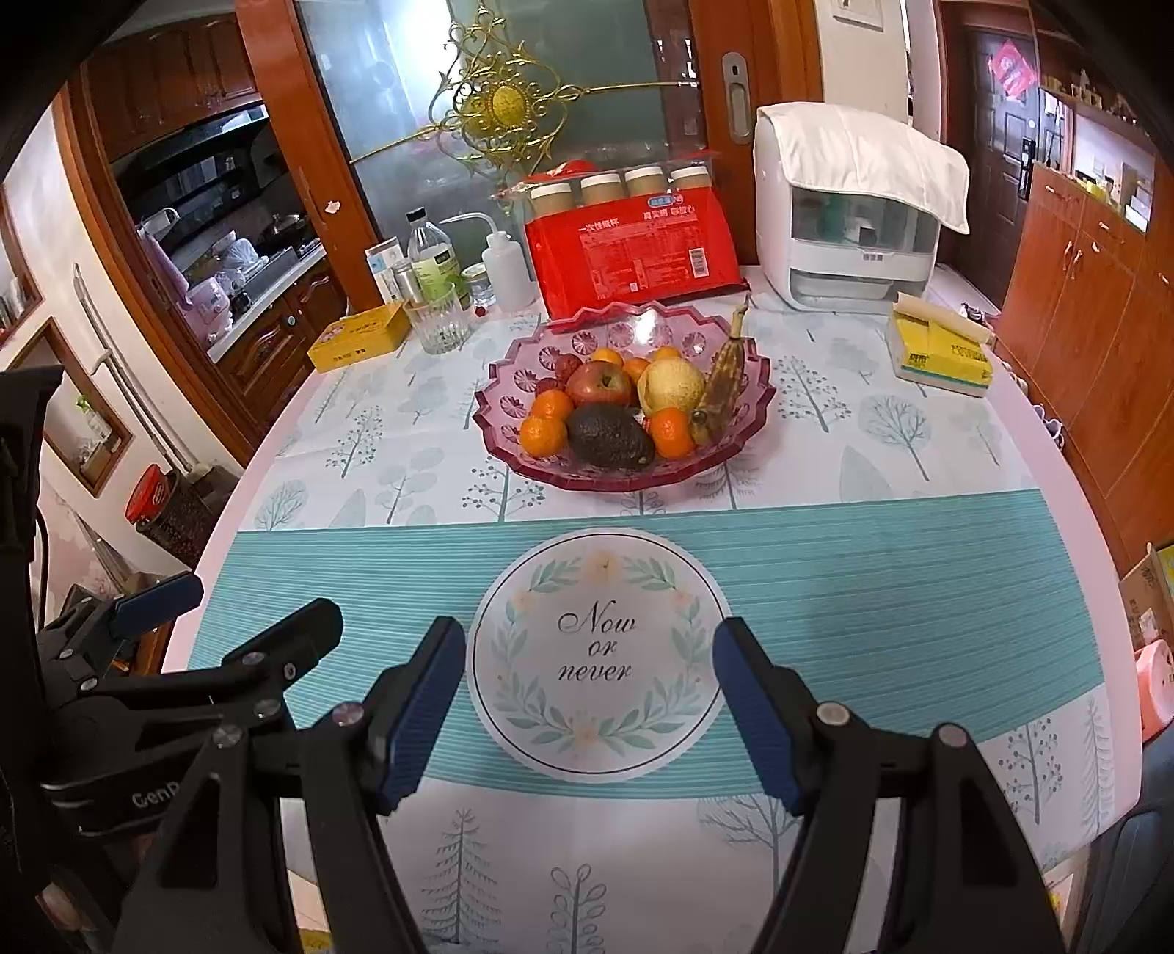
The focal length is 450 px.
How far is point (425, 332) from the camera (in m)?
0.593
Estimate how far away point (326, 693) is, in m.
0.324
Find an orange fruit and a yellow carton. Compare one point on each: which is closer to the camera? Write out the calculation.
Orange fruit: at (540, 435), depth ≈ 37.2 cm
Yellow carton: at (373, 332), depth ≈ 63.3 cm
Comparison: 37.2 < 63.3
Answer: orange fruit
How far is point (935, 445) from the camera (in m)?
0.370
